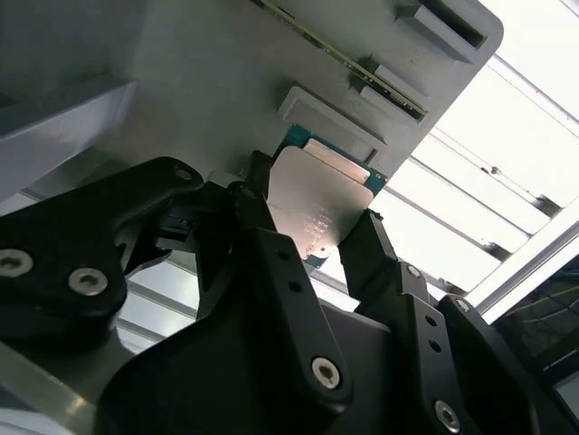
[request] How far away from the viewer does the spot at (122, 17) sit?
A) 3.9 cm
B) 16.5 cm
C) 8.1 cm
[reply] B
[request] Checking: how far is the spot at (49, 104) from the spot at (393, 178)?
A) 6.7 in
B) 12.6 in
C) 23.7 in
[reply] A
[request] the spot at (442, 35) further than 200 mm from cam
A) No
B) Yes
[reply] A
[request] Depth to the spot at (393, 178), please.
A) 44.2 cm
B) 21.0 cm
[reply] B
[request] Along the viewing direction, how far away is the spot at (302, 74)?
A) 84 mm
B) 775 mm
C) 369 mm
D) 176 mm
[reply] D
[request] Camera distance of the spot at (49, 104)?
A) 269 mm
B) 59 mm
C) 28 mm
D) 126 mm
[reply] D
